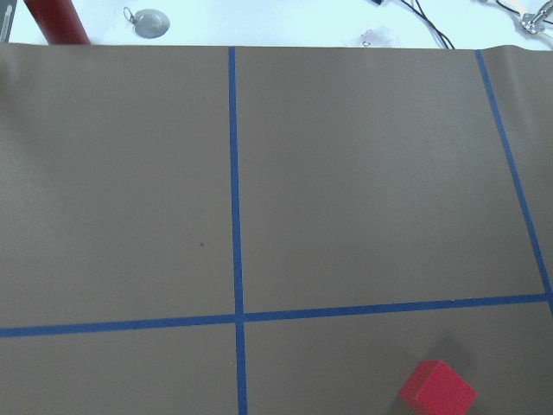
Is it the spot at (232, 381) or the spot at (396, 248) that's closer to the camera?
the spot at (232, 381)
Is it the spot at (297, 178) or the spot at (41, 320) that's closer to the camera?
the spot at (41, 320)
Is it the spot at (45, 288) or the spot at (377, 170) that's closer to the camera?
the spot at (45, 288)
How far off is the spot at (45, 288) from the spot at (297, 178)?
34.9 cm
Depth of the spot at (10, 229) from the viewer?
50.9 cm
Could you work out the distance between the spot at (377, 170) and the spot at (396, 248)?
11.8 cm
